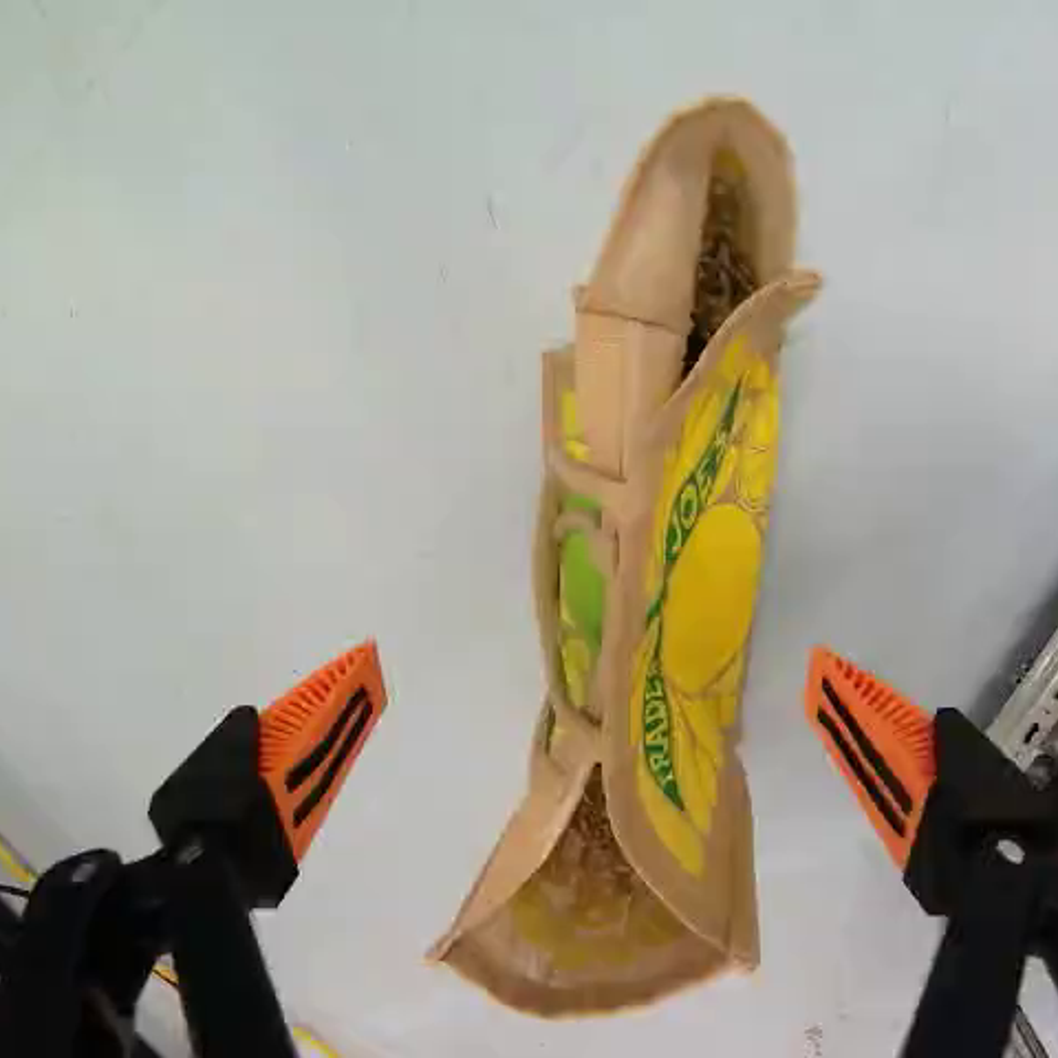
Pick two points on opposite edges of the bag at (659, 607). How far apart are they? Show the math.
Physical size ≈ 45.1 cm
Edge pixels: (583, 1015), (754, 108)
Apparent size = √((754 − 583)² + (1015 − 108)²) = 923 px
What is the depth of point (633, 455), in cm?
25.0
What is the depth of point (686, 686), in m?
0.42
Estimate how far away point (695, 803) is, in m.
0.37
